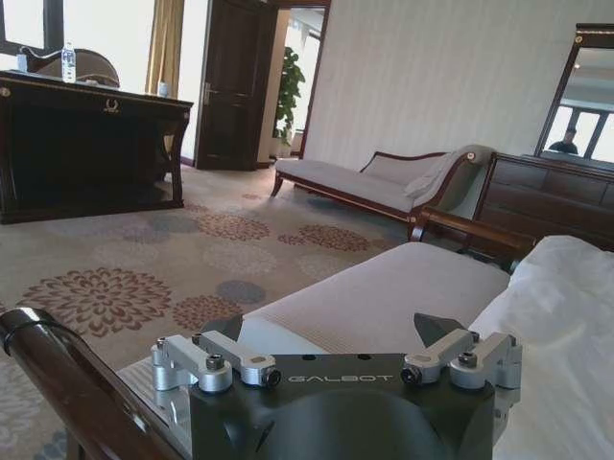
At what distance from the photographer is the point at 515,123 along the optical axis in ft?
10.224

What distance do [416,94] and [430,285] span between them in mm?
2824

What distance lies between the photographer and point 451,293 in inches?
46.17

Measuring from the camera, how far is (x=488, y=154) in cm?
282.8

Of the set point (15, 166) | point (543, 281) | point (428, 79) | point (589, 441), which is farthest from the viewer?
point (428, 79)

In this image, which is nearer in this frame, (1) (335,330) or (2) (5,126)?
(1) (335,330)

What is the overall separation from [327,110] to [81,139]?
2.488 m

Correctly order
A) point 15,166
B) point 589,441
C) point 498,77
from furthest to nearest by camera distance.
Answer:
point 498,77
point 15,166
point 589,441

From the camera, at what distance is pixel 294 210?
3.423m

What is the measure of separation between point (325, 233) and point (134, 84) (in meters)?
2.990

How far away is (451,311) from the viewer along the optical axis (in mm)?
1046

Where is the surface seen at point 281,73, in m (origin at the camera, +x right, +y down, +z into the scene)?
(-0.364, -2.147, 4.995)

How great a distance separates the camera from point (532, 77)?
9.842 ft

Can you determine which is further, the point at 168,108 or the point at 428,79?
the point at 428,79

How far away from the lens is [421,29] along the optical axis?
342.7cm

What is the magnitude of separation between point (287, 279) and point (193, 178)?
223.3cm

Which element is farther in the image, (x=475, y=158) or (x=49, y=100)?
(x=475, y=158)

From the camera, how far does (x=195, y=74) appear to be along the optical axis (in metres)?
4.053

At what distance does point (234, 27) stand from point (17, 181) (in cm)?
279.0

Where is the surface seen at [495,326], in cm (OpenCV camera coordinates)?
(29.0, 14.2, 58.5)

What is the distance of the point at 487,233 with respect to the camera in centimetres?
159.4

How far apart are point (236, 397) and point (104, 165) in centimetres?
293.0

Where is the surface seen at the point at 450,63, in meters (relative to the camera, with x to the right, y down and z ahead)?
(1.252, -1.523, 3.334)
